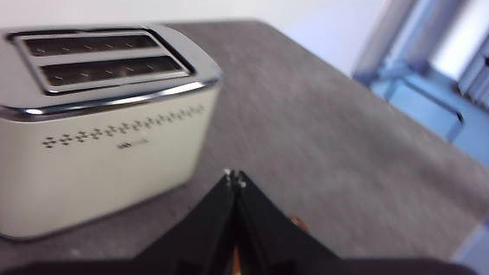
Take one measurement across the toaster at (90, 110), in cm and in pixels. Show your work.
Real size: about 21.4 cm
Endpoints: (87, 26), (95, 218)
Size in pixels = sqrt((95 - 87)^2 + (218 - 26)^2) = 192 px
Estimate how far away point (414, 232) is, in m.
0.589
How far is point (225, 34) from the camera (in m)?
1.000
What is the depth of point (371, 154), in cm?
73.1
